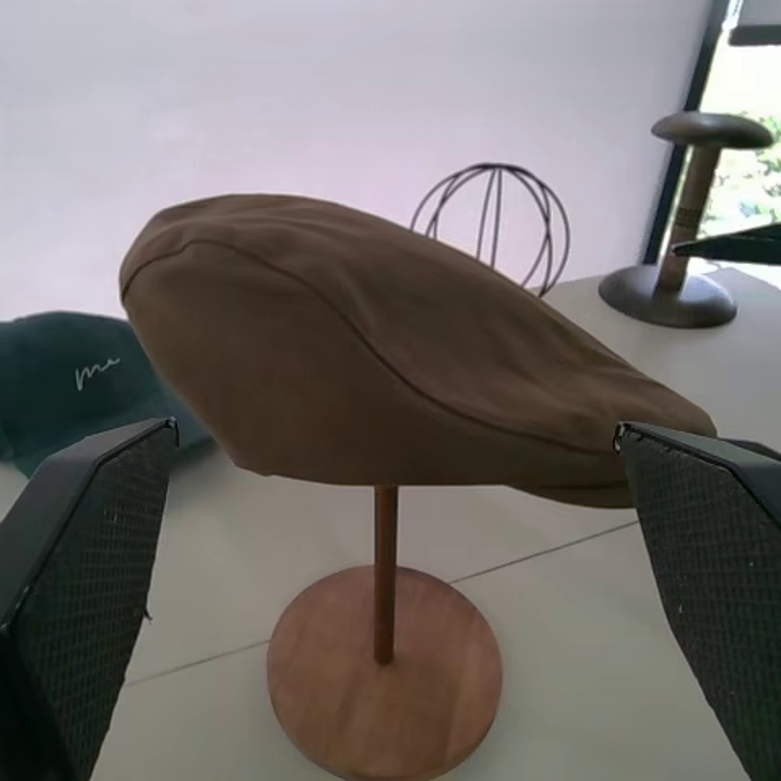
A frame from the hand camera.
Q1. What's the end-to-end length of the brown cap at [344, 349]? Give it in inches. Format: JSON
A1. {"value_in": 6.5}

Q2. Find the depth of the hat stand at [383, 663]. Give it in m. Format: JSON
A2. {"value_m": 0.372}

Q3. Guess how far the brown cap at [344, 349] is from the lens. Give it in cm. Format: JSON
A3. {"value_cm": 17.8}

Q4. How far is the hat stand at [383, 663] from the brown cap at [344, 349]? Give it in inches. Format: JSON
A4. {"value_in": 10.2}

